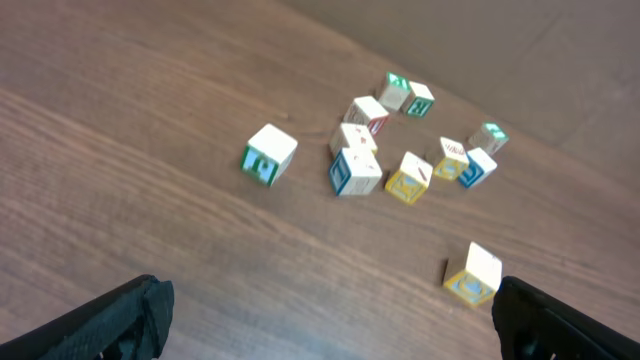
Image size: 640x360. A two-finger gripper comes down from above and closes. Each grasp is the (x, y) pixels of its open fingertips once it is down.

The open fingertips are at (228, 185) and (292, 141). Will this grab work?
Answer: Yes

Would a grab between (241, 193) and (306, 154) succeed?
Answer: Yes

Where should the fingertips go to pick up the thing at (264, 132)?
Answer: [[240, 146], [294, 180]]

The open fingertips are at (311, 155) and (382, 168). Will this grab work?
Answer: Yes

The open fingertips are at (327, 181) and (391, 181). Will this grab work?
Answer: No

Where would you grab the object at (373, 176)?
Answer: [[323, 135], [369, 200]]

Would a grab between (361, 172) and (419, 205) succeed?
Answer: No

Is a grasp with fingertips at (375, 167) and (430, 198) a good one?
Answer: Yes

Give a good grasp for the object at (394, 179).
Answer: [[380, 168], [426, 198]]

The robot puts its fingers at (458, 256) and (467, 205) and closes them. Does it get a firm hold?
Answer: No

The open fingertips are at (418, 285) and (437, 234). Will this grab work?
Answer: No

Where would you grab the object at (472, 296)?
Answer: [[452, 310], [459, 241]]

